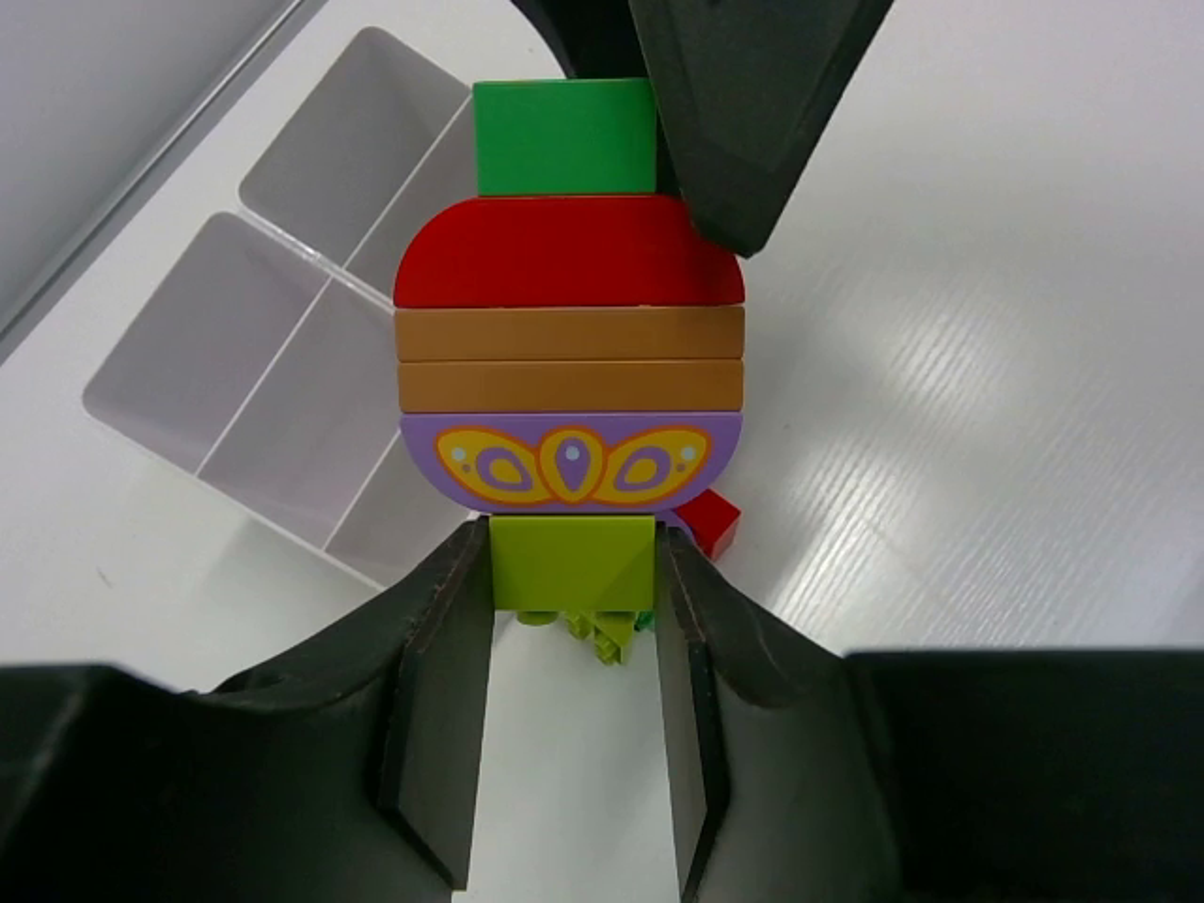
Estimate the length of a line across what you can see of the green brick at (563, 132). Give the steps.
Real size ≈ 1.9 cm
Edge pixels: (563, 79), (565, 192)
Size in the image = √((565 - 563)² + (192 - 79)²) = 113 px
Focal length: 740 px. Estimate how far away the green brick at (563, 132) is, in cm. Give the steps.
Depth = focal length · real size / size in the image = 740 · 1.9 / 113 = 12.4 cm
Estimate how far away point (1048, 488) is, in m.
0.31
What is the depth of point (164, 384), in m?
0.30
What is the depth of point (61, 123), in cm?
47.4
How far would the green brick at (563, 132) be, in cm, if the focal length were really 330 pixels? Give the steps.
Depth = focal length · real size / size in the image = 330 · 1.9 / 113 = 5.5 cm
